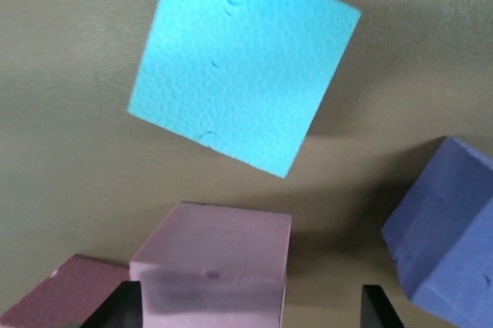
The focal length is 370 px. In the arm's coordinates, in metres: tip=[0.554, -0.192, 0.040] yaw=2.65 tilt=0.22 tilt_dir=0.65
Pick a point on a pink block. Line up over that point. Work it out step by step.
Pink block: pixel (217, 289)
Spot straight below the gripper: (252, 303)
Offset right in the image ~ -0.011 m
Offset up in the image ~ 0.016 m
Image right, in the arm's axes = (cos(yaw), sin(yaw)) = (cos(2.65), sin(2.65)) = (-0.882, 0.472)
Image up, in the arm's axes = (-sin(yaw), cos(yaw)) = (-0.472, -0.882)
Move = offset right * image right + offset up * image up = -0.011 * (-0.882, 0.472) + 0.016 * (-0.472, -0.882) = (0.002, -0.019) m
New position = tip + move = (0.554, -0.192) + (0.002, -0.019) = (0.556, -0.211) m
Length of the move = sqrt(0.002**2 + (-0.019)**2) = 0.019 m
Lined up before the move (within 0.02 m)? 0.019 < 0.02, so yes
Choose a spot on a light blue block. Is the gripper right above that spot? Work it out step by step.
Light blue block: pixel (244, 63)
Spot straight below the gripper: (252, 303)
Offset right in the image ~ 0.004 m
Offset up in the image ~ 0.103 m
Image right, in the arm's axes = (cos(yaw), sin(yaw)) = (cos(2.65), sin(2.65)) = (-0.882, 0.472)
Image up, in the arm's axes = (-sin(yaw), cos(yaw)) = (-0.472, -0.882)
Move = offset right * image right + offset up * image up = 0.004 * (-0.882, 0.472) + 0.103 * (-0.472, -0.882) = (-0.052, -0.089) m
New position = tip + move = (0.554, -0.192) + (-0.052, -0.089) = (0.502, -0.281) m
Length of the move = sqrt((-0.052)**2 + (-0.089)**2) = 0.103 m
Lined up (within 0.02 m)? 0.103 >= 0.02, so no
